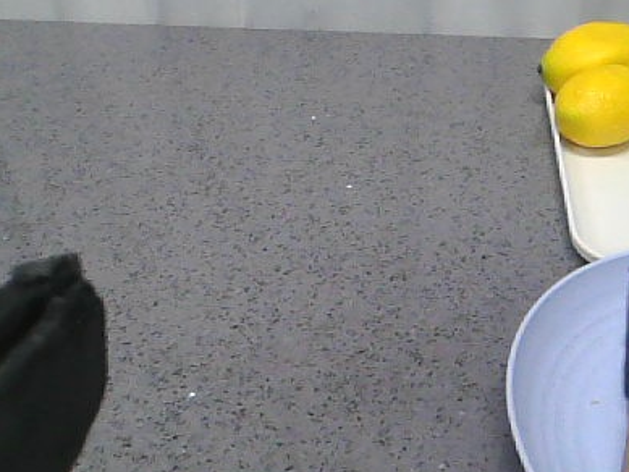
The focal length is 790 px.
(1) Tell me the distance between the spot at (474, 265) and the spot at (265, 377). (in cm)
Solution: 13.8 cm
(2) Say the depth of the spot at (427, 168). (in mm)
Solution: 543 mm
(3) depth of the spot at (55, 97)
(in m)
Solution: 0.664 m
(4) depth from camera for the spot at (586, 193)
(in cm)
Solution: 50.3 cm
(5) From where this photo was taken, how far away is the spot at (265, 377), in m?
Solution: 0.394 m
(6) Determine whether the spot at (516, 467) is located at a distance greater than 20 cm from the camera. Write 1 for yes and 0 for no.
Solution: 1
